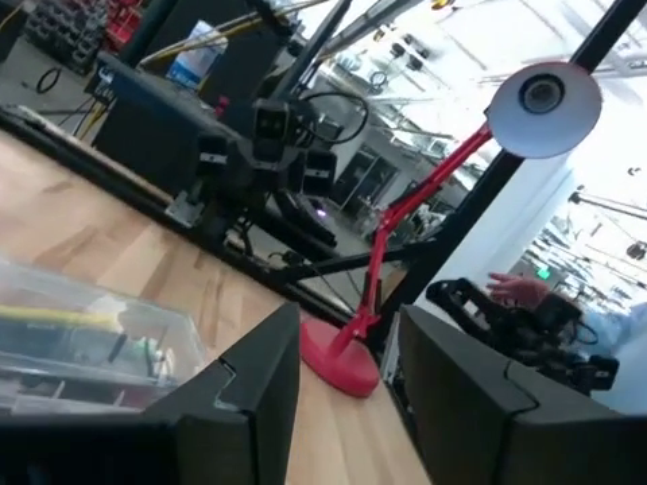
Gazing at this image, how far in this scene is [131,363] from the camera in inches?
12.09

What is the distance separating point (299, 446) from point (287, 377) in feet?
1.00

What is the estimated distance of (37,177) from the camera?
42.0 centimetres

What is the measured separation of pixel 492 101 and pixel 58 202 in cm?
51.3

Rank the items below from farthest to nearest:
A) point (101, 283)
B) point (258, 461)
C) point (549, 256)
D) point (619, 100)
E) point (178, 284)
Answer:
1. point (549, 256)
2. point (619, 100)
3. point (178, 284)
4. point (101, 283)
5. point (258, 461)

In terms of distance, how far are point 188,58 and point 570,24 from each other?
2.73 metres

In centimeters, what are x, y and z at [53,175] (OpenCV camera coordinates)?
(-28.0, -6.9, 44.1)

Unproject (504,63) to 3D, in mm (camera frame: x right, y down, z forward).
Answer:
(1431, -1411, 3484)

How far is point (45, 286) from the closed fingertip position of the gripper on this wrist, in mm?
292

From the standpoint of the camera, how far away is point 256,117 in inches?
21.19

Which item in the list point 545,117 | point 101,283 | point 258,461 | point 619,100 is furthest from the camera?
point 619,100

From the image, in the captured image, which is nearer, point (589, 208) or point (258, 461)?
point (258, 461)

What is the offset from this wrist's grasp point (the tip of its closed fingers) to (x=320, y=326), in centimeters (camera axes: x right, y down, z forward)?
(-1.1, 8.4, 42.8)

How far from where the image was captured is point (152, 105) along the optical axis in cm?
89.3

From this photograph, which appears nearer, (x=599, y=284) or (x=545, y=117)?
(x=545, y=117)

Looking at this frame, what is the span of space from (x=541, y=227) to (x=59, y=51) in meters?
3.97

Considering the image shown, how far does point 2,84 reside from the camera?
2631 millimetres

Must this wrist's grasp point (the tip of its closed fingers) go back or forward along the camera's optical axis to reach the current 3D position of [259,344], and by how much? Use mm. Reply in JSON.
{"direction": "back", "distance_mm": 28}

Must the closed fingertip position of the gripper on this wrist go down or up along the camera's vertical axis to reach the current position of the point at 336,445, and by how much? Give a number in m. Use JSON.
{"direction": "down", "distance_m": 0.161}

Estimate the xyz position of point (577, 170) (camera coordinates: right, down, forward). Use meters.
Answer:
(1.952, -0.553, 3.395)

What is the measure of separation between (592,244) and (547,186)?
0.61 metres

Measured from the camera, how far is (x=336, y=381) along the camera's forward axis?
1.538 feet

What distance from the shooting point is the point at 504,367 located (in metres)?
0.07

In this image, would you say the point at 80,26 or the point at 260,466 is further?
the point at 80,26

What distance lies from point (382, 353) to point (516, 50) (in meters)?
3.36

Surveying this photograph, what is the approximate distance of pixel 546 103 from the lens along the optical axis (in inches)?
20.92

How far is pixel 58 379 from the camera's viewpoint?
0.846ft
